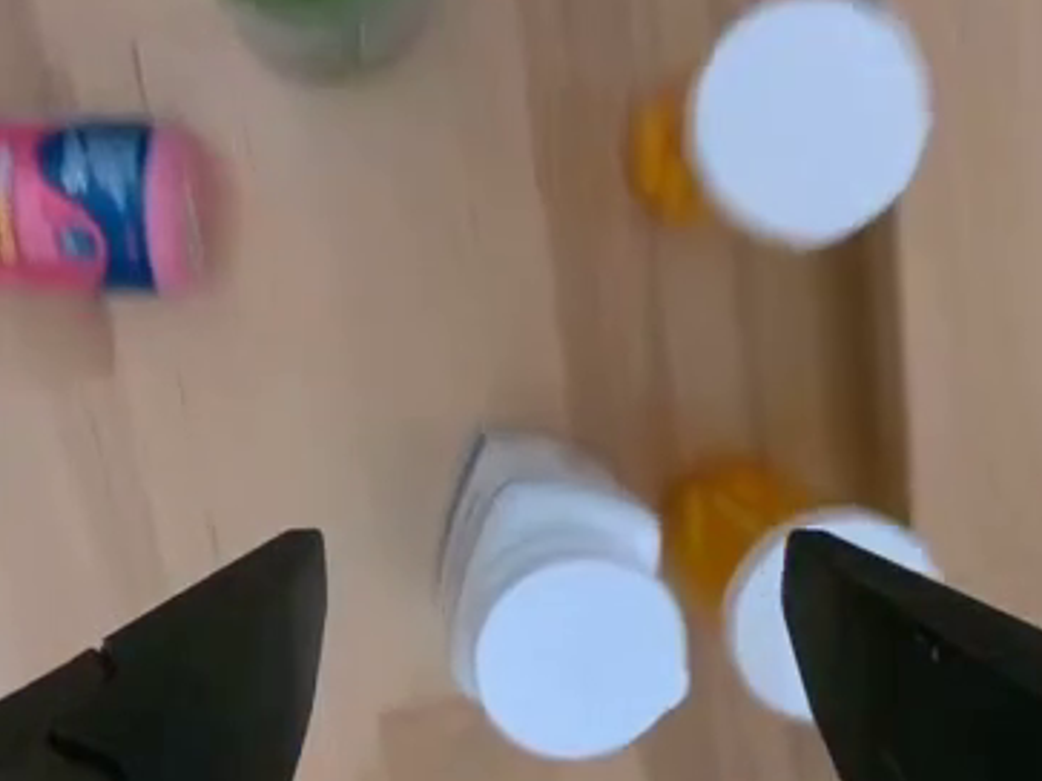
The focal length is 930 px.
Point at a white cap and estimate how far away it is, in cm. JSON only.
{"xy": [813, 96], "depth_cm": 16.7}
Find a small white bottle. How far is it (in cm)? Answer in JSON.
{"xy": [558, 601], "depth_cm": 16.2}
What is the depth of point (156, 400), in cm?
22.9
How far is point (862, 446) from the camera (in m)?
0.25
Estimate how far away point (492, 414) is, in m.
0.24
